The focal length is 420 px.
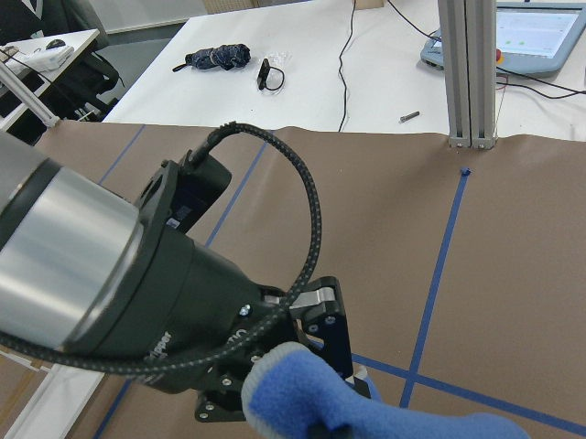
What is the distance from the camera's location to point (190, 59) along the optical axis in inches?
55.28

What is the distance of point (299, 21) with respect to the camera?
53.24 inches

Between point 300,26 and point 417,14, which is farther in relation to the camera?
point 300,26

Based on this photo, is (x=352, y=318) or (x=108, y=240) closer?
(x=108, y=240)

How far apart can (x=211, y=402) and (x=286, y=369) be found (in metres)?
0.10

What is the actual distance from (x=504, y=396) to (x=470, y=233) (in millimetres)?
219

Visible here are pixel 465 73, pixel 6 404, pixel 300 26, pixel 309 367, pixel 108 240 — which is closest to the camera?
pixel 309 367

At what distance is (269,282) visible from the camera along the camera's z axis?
0.67 meters

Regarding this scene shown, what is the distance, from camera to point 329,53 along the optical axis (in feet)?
3.88

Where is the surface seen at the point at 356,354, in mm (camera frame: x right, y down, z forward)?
(82, 179, 555)

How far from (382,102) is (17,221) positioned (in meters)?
0.91

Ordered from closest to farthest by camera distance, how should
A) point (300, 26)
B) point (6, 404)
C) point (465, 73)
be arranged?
point (465, 73) < point (6, 404) < point (300, 26)

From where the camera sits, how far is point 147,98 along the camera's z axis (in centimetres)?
139.1

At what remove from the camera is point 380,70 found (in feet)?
3.48

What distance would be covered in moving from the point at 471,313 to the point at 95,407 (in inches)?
22.12

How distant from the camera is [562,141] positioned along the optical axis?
632mm

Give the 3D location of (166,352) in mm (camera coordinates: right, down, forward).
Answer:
(-66, 70, 219)

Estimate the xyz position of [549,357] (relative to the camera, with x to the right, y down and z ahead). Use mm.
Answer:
(288, 157, 476)

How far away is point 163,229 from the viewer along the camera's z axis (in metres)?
0.23

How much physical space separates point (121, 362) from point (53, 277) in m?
0.05

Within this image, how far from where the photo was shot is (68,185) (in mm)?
203
